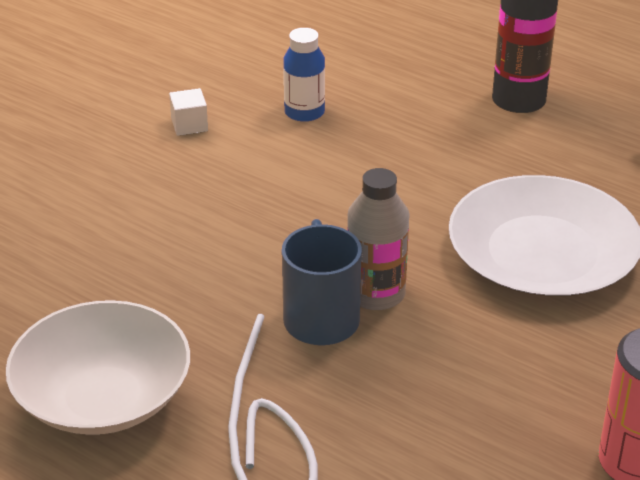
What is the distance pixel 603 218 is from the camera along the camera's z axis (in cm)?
135.5

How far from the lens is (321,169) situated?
144.2 centimetres

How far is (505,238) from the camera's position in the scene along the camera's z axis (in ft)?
4.42

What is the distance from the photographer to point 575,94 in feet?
5.09

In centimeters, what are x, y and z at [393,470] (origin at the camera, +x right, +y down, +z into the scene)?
(5.9, 18.5, 112.0)

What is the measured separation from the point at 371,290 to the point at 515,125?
342 millimetres

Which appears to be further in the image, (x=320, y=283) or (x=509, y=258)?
(x=509, y=258)

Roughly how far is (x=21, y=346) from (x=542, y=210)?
52.6 centimetres

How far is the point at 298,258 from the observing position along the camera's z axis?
1.25m

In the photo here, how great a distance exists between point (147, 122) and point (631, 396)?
671 millimetres

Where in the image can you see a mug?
(321,294)

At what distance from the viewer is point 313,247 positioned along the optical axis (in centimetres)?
124.9

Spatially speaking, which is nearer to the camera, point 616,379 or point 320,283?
point 616,379

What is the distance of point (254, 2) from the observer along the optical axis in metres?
1.72

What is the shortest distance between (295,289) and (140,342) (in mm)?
143

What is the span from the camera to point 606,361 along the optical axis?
121.8 cm

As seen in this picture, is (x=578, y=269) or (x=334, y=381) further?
(x=578, y=269)

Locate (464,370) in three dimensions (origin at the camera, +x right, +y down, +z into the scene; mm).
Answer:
(125, 113, 1210)
